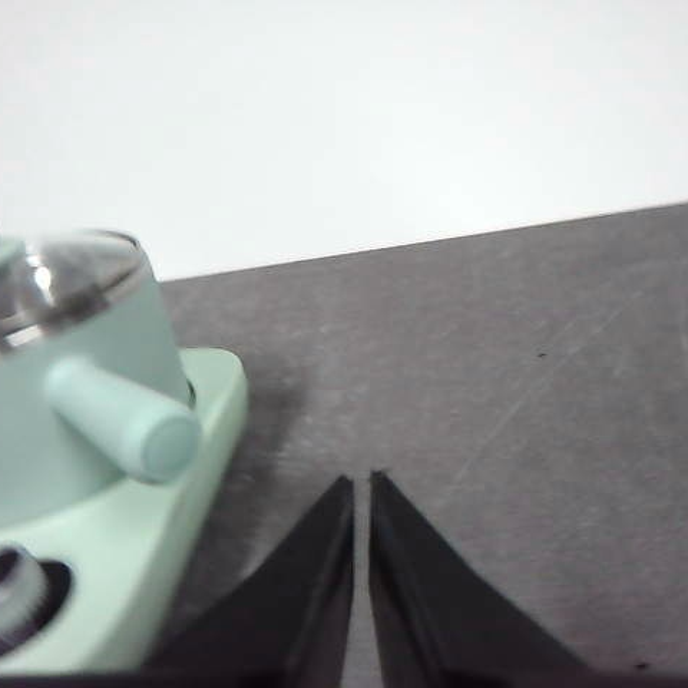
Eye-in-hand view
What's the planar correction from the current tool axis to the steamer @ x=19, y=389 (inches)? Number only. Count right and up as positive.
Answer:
-5.7, -1.9
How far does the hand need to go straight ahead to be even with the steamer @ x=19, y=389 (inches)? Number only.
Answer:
5.8
